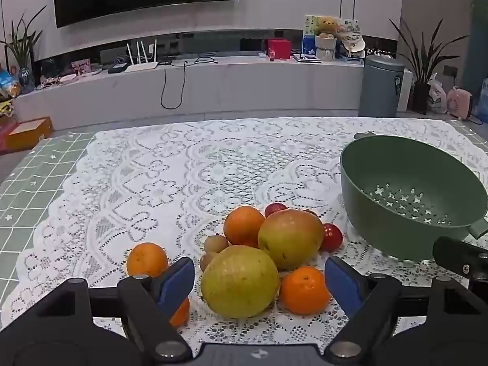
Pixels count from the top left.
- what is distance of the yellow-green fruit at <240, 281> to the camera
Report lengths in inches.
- Looks like 9.3 in.
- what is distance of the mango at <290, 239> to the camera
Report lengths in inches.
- Looks like 11.1 in.
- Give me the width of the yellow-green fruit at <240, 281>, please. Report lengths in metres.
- That'd be about 0.067 m.
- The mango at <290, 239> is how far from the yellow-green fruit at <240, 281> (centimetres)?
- 7.0 cm or so.
